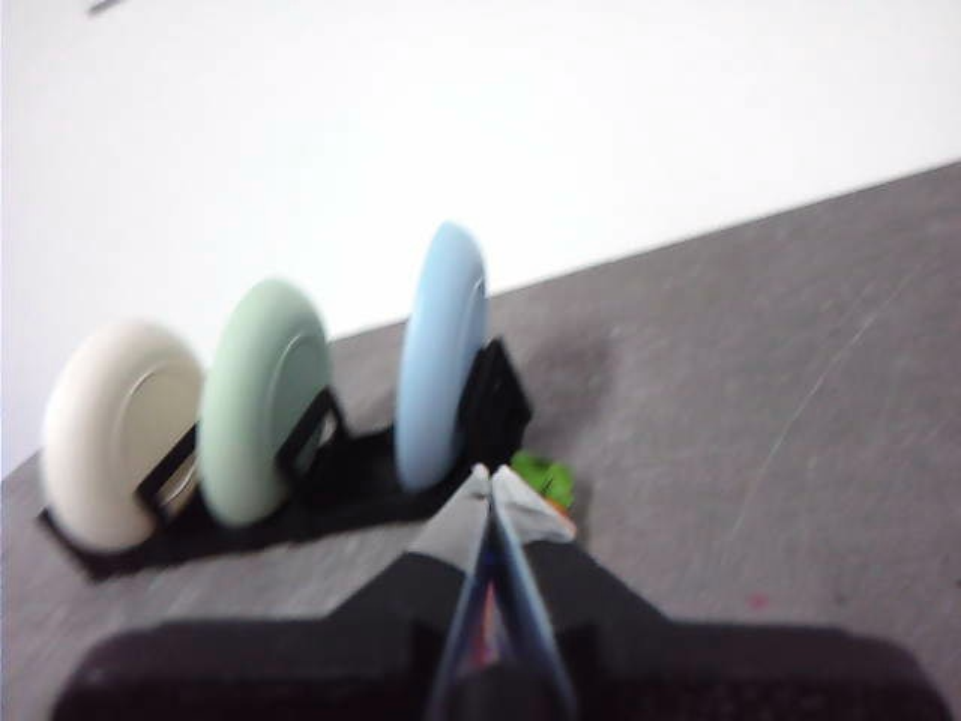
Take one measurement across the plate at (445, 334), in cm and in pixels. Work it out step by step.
True span ≈ 17.7 cm
Opposite edges: (410, 491), (468, 233)
Span in pixels = √((468 − 410)² + (491 − 233)²) = 264 px
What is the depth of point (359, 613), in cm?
7.9
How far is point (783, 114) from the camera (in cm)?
69.9
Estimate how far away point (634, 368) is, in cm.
57.4
